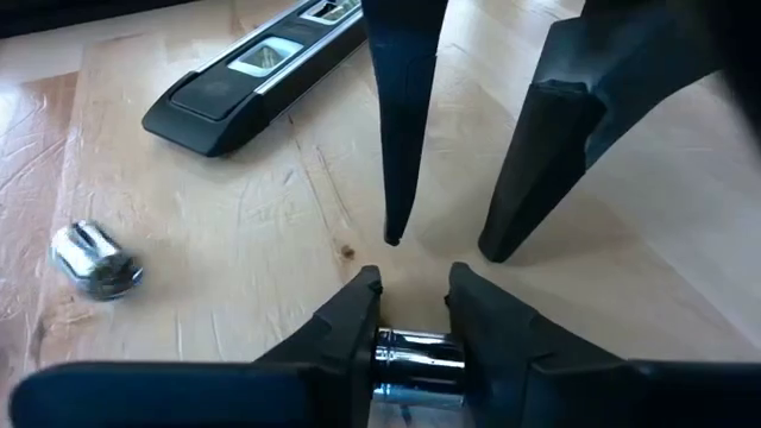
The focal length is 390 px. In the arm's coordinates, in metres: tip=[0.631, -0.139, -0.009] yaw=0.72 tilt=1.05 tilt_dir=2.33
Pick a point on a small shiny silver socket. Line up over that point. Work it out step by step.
Small shiny silver socket: at (415, 354)
Spot straight below the gripper: (418, 289)
Error right in the picture ≈ -0.002 m
Error up in the picture ≈ -0.025 m
Picture right, in the arm's axes = (cos(yaw), sin(yaw)) = (cos(0.72), sin(0.72)) = (0.752, 0.659)
Picture up, in the arm's axes = (-sin(yaw), cos(yaw)) = (-0.659, 0.752)
Move = error right × picture right + error up × picture up = -0.002 × (0.752, 0.659) + (-0.025) × (-0.659, 0.752) = (0.015, -0.020) m
Target = tip + move = (0.631, -0.139) + (0.015, -0.020) = (0.646, -0.159) m
Distance to move = √(0.015² + (-0.020)²) = 0.025 m
Lined up to begin with (within 0.02 m)? 0.025 ≥ 0.02, so no
